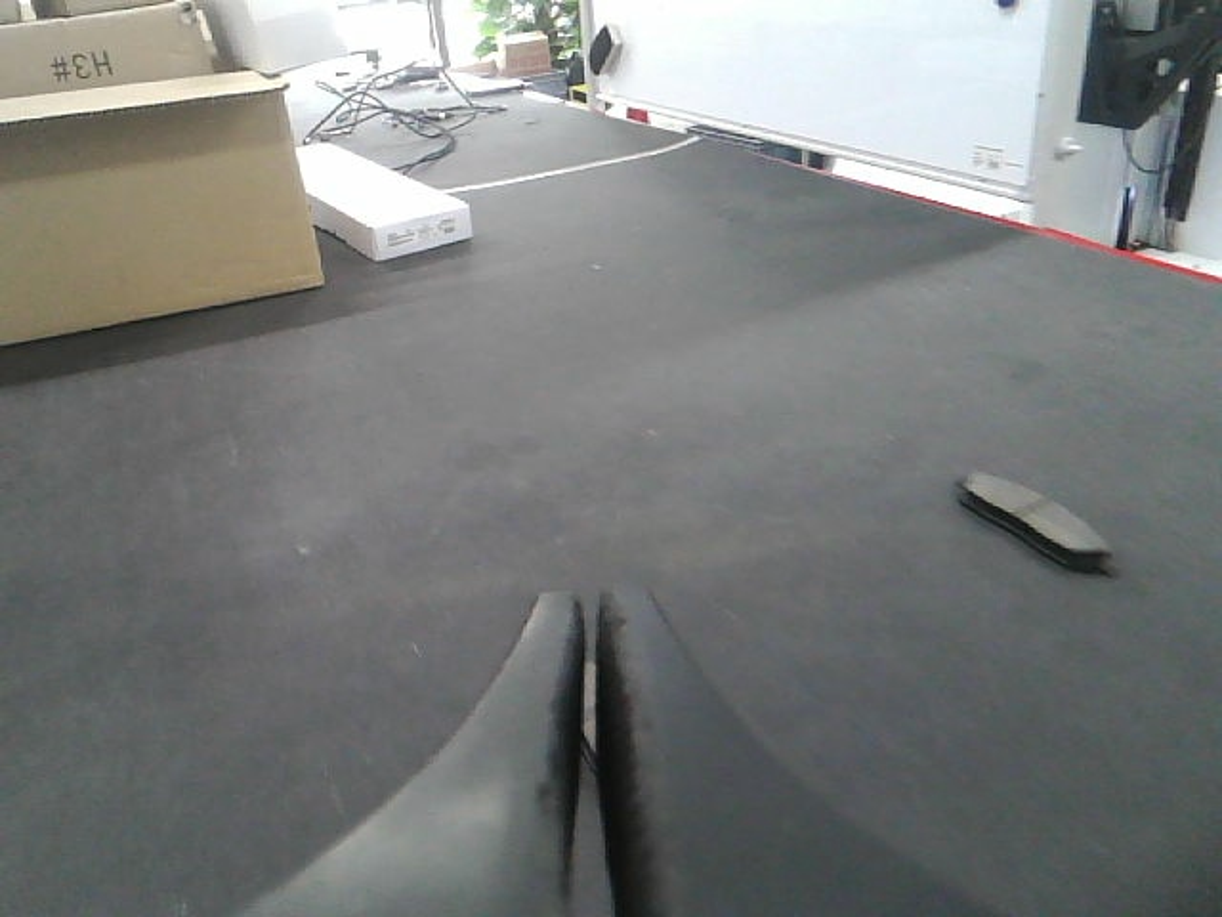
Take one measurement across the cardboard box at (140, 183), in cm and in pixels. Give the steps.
True size: about 24.5 cm
Opposite edges: (124, 87), (162, 313)
Apparent size = sqrt((162 - 124)^2 + (313 - 87)^2) = 229 px
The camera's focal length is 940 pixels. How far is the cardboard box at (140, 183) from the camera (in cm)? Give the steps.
Distance from the camera = focal length * true size / apparent size = 940 * 24.5 / 229 = 100.6 cm
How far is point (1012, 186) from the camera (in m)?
1.163
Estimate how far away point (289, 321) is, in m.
1.031
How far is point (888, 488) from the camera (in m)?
0.654
